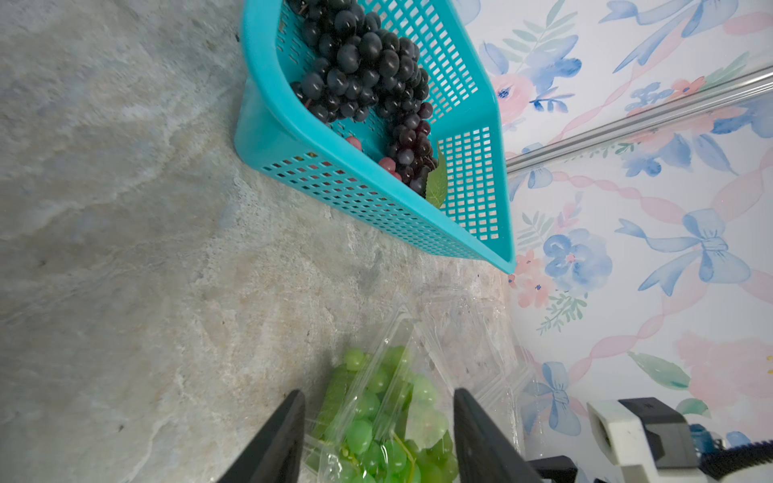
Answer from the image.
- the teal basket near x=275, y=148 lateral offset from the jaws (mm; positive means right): -61
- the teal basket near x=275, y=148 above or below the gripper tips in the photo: above
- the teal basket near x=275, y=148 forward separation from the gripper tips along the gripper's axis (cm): 10.1
